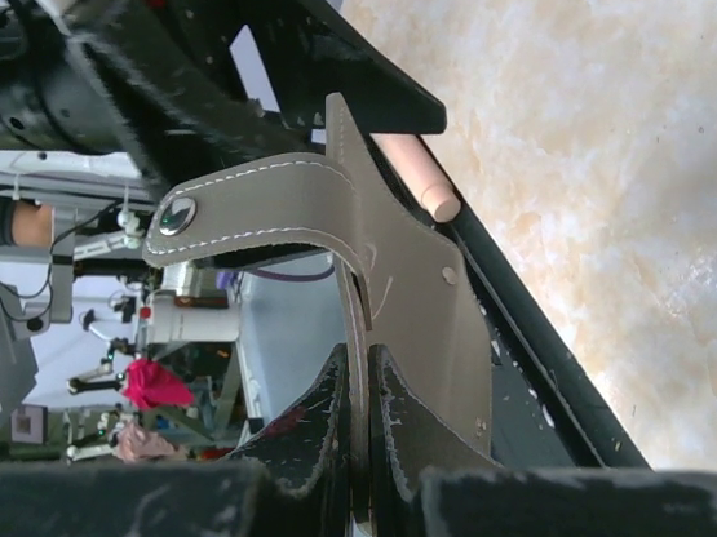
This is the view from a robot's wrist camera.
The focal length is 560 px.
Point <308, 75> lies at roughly 237 mm from the camera.
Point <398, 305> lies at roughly 161 mm from the camera.
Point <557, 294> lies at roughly 330 mm from the camera.
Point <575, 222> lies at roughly 321 mm from the camera.
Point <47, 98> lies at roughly 205 mm from the camera.
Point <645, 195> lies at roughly 278 mm from the camera.
